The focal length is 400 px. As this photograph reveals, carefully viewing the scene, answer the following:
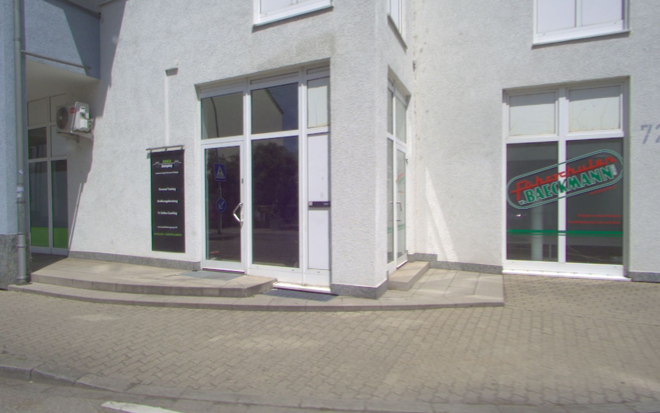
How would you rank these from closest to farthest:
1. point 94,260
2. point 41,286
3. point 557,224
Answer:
point 41,286 → point 557,224 → point 94,260

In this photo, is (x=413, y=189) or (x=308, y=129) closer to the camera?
(x=308, y=129)

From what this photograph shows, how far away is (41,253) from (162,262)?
4.36m

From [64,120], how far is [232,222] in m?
7.58

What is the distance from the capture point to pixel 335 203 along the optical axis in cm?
590

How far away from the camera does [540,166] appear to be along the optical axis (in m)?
7.57

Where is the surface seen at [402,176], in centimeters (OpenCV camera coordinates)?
(148, -59, 839)

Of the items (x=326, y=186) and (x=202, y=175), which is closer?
(x=326, y=186)

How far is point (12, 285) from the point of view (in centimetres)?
679

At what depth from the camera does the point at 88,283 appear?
6.40 metres

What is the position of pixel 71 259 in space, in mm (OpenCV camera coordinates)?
(-5579, 1098, 8565)

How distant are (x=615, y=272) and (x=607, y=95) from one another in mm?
2972

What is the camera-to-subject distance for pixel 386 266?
6.05 m

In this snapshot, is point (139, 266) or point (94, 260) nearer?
point (139, 266)

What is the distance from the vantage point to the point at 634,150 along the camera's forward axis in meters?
6.97

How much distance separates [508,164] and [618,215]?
195 cm

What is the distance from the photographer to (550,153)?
750cm

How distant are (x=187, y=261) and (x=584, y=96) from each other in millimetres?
7650

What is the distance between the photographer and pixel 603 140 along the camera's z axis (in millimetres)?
7229

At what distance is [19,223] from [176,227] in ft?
8.66

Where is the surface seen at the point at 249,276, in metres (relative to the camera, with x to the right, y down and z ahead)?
(-1.33, 1.10, 6.58)

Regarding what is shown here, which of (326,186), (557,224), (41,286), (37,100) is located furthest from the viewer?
(37,100)

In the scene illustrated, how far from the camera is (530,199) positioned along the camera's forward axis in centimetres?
761
